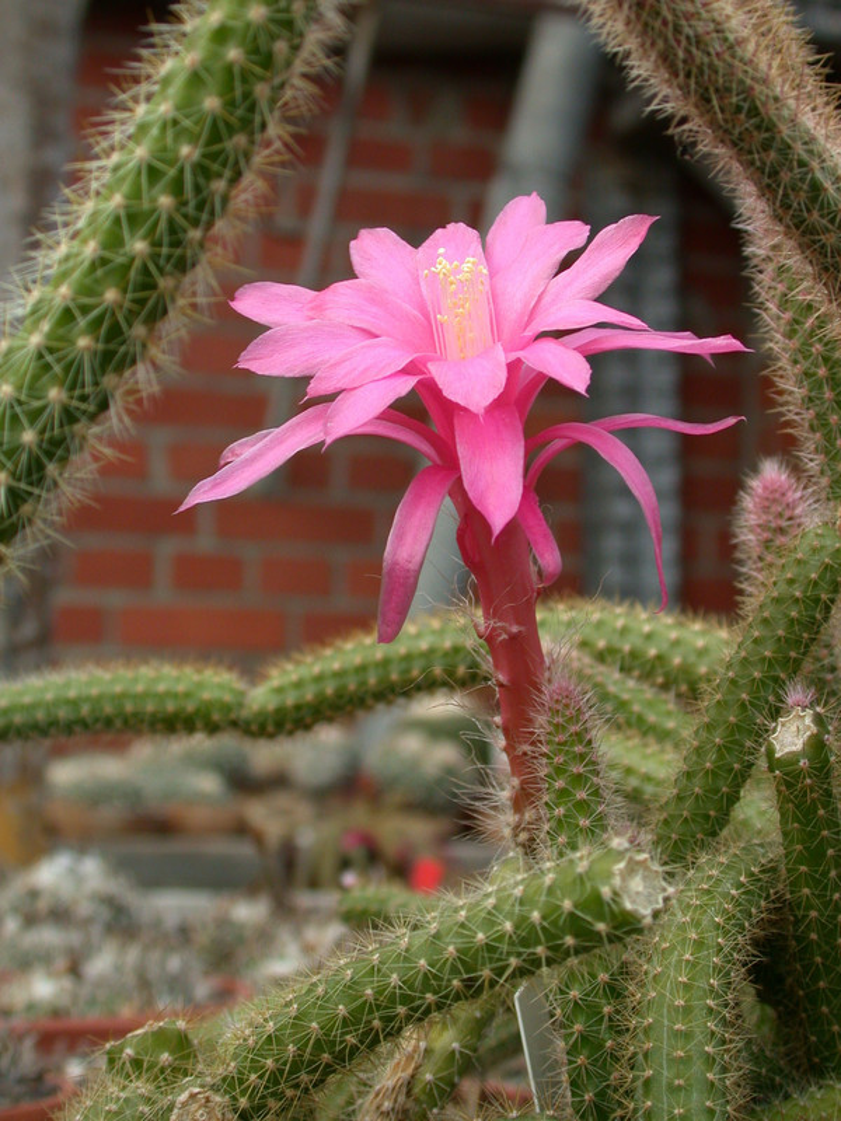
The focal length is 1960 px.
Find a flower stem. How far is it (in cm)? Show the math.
Location: (508, 646)
Endpoints: (457, 484), (527, 840)
Size in pixels = √((527 − 457)² + (840 − 484)²) = 363 px
Physical size ≈ 5.7 cm
Depth = focal length × physical size / size in pixels = 1960 × 5.7 / 363 = 30.8 cm
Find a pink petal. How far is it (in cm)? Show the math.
Location: (651, 342)
Endpoints: (564, 339), (747, 348)
Size in pixels = √((747 − 564)² + (348 − 339)²) = 183 px
Physical size ≈ 2.8 cm
Depth = focal length × physical size / size in pixels = 1960 × 2.8 / 183 = 30.0 cm
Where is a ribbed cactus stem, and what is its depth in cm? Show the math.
Location: (571, 767)
Endpoints: (562, 667), (578, 848)
Size in pixels = √((578 − 562)² + (848 − 667)²) = 182 px
Physical size ≈ 2.8 cm
Depth = focal length × physical size / size in pixels = 1960 × 2.8 / 182 = 30.2 cm
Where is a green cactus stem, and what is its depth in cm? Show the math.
Location: (360, 676)
Endpoints: (245, 709), (470, 648)
Size in pixels = √((470 − 245)² + (709 − 648)²) = 233 px
Physical size ≈ 5.1 cm
Depth = focal length × physical size / size in pixels = 1960 × 5.1 / 233 = 42.9 cm
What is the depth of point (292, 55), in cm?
31.6
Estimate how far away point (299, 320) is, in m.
0.30
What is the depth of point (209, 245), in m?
0.33
